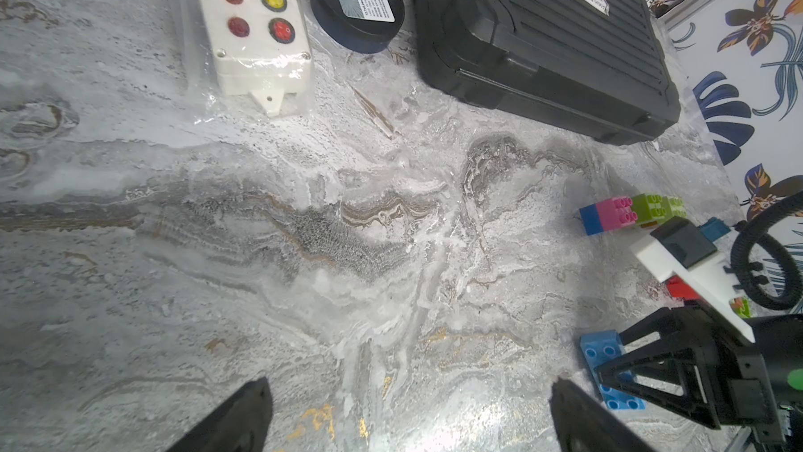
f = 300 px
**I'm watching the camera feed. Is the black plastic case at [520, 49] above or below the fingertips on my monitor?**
Above.

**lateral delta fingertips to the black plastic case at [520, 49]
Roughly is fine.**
9 cm right.

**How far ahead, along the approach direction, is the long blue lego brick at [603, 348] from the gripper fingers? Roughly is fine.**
14 cm.

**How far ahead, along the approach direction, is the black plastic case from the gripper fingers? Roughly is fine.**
22 cm.

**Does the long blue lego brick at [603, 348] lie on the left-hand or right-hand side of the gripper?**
Right.

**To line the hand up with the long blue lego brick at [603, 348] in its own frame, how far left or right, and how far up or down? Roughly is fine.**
18 cm right / 14 cm down.

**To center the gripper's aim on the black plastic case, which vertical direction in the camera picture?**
Up.

